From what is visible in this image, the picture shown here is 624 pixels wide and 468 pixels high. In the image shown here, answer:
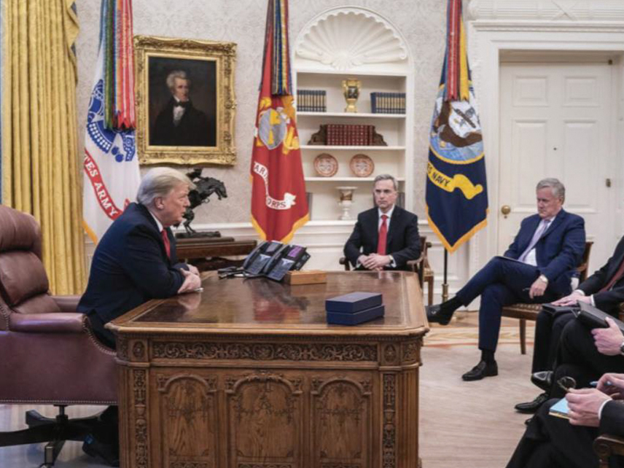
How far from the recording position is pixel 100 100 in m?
6.06

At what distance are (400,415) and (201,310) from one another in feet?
2.85

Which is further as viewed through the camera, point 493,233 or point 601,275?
point 493,233

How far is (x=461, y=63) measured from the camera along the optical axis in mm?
6657

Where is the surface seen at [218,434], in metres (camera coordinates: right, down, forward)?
(-0.32, 0.69, 2.86)

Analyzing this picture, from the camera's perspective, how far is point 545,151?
7313 mm

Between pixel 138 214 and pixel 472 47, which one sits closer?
pixel 138 214

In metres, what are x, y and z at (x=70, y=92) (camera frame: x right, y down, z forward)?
(-1.75, -1.02, 6.10)

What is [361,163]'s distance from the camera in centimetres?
728

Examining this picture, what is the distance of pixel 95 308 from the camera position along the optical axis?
3454 millimetres

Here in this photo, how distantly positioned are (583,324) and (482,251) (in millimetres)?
3714

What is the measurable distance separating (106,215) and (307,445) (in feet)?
12.2

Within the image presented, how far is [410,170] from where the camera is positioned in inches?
281

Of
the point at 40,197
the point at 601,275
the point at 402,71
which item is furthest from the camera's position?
the point at 402,71

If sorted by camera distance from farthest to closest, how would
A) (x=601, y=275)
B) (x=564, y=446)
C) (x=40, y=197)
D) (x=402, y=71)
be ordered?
(x=402, y=71) → (x=40, y=197) → (x=601, y=275) → (x=564, y=446)

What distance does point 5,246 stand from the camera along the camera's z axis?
12.0 feet

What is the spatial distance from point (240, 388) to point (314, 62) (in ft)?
15.4

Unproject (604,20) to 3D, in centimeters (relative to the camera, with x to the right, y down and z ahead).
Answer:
(248, -182, 690)

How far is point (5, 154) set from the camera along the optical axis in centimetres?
578

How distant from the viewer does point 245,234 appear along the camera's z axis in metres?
6.93

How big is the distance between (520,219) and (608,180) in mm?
846

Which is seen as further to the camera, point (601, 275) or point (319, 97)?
point (319, 97)

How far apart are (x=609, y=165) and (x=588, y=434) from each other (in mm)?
5481
